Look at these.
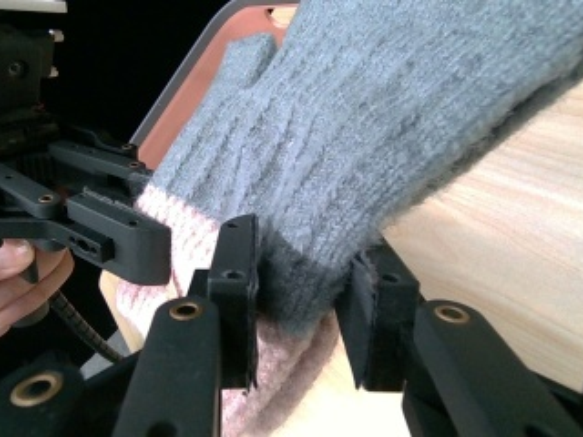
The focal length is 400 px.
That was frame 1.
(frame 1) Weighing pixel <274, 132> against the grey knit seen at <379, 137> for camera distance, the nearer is the grey knit seen at <379, 137>.
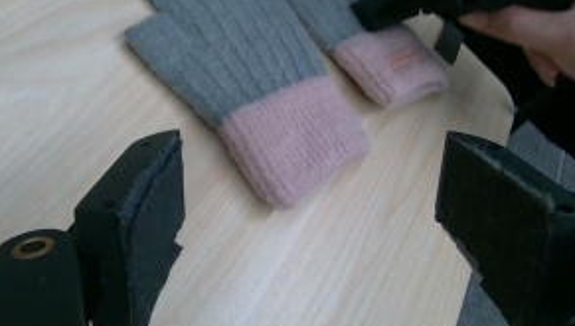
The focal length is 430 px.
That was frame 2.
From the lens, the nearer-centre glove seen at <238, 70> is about 21.6 centimetres away.
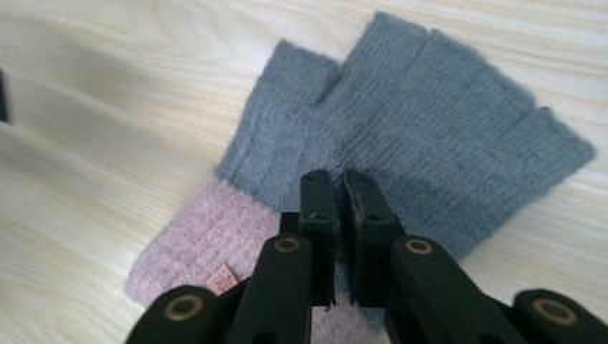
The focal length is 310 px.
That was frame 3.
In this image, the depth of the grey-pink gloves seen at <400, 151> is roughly 11.9 centimetres.
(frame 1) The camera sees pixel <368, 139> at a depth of 8.7 centimetres.
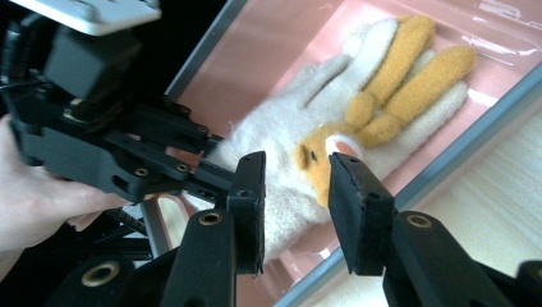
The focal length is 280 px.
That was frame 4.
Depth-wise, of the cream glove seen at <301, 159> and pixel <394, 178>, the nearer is the cream glove seen at <301, 159>.
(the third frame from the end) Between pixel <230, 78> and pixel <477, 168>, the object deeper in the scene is pixel <230, 78>.
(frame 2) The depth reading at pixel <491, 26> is 24.5 centimetres.
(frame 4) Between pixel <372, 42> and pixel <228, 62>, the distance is 11.7 centimetres.
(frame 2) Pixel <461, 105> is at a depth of 32.8 centimetres.
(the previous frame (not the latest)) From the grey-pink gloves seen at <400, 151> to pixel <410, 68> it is 3.5 centimetres.
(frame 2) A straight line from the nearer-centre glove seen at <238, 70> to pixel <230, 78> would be 0.7 centimetres long.
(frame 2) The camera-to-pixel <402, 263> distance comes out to 24.2 centimetres.
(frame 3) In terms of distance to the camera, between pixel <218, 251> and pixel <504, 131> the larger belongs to pixel <218, 251>.
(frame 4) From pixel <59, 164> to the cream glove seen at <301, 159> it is 12.9 centimetres.
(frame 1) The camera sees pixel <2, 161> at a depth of 15.6 centimetres.
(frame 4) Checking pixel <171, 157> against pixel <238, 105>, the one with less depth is pixel <171, 157>.
